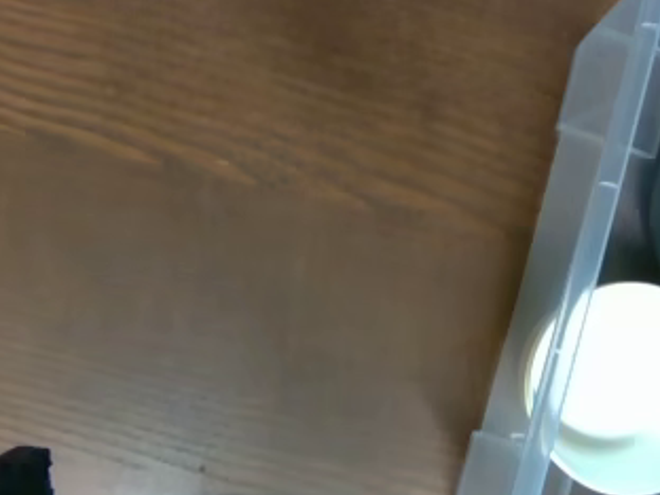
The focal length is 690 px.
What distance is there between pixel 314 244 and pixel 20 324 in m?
0.179

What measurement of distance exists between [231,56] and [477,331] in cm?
23.5

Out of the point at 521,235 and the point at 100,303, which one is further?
the point at 521,235

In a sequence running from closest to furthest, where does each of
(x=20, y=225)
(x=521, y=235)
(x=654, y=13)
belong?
(x=654, y=13) → (x=20, y=225) → (x=521, y=235)

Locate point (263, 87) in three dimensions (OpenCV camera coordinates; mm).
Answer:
(-41, -101, 435)

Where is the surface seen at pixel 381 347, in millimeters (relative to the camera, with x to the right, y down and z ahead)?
(34, 64, 437)

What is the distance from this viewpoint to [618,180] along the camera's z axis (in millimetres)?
313

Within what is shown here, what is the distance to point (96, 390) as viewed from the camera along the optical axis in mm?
415

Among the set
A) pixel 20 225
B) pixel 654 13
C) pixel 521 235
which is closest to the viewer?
pixel 654 13

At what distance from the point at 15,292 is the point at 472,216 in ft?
0.932

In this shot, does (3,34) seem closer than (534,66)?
Yes

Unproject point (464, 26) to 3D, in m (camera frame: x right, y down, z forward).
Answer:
(0.090, -0.148, 0.452)

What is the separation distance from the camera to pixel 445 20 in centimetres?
45.1

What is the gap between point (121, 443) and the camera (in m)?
0.416

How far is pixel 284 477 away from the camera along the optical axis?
42.6cm

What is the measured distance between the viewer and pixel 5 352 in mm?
410

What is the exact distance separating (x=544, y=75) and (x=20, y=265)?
1.165ft

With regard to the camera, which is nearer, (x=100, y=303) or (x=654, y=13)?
(x=654, y=13)

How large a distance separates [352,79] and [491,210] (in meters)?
0.125

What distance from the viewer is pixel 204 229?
1.400ft

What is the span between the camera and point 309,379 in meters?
0.431

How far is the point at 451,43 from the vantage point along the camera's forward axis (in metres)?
0.451

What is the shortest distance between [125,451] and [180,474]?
0.035 metres
